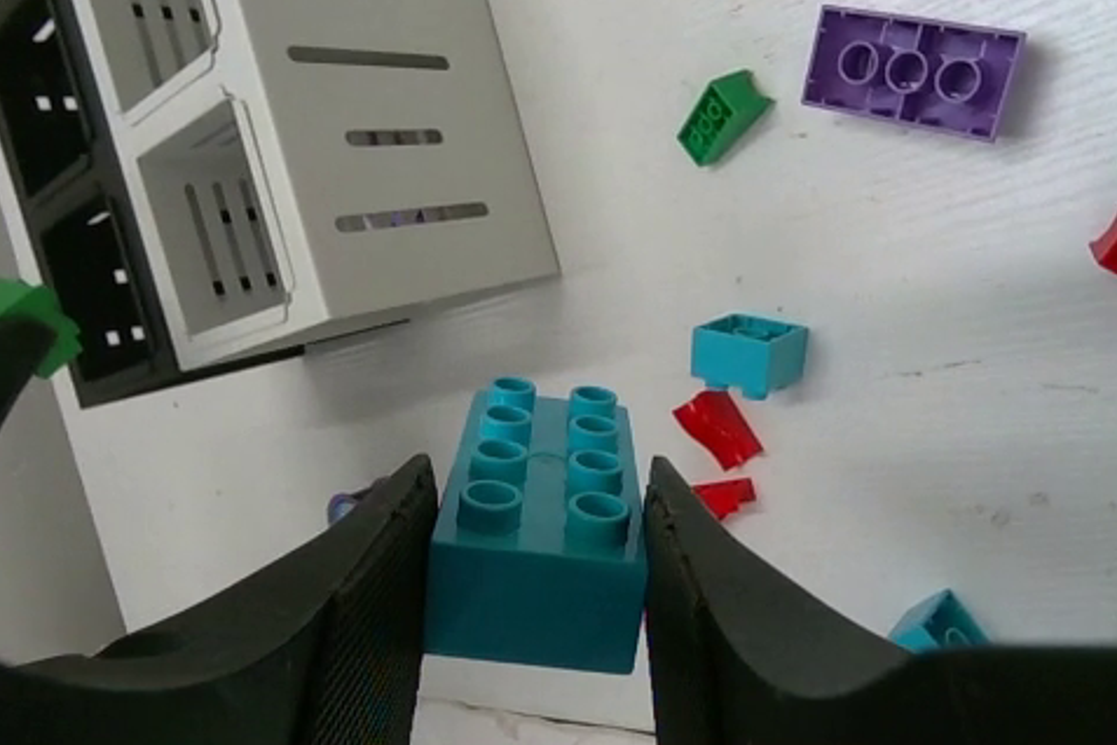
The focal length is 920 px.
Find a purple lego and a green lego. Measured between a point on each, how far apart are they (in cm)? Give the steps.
Purple lego: at (898, 69), depth ≈ 28.7 cm
Green lego: at (731, 104), depth ≈ 32.5 cm
Difference across the image ≈ 4.6 cm
Depth difference = 32.5 - 28.7 = 3.8 cm
Distance = √(difference across the image² + depth difference²) = √(4.6² + 3.8²) = 6.0 cm
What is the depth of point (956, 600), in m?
0.33
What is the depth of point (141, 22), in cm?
37.6
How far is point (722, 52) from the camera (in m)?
0.34
